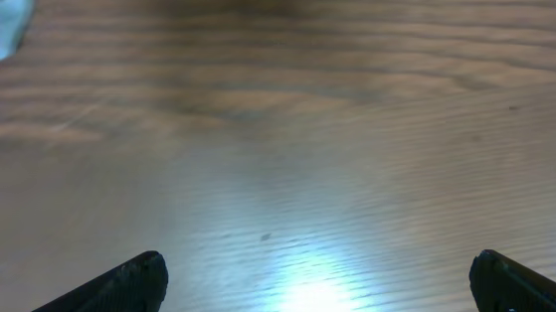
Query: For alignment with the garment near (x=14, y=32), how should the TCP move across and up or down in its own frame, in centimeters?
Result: Go 17.2 centimeters to the left and 5.4 centimeters up.
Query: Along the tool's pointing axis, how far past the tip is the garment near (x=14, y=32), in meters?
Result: 0.120 meters in the pointing direction.
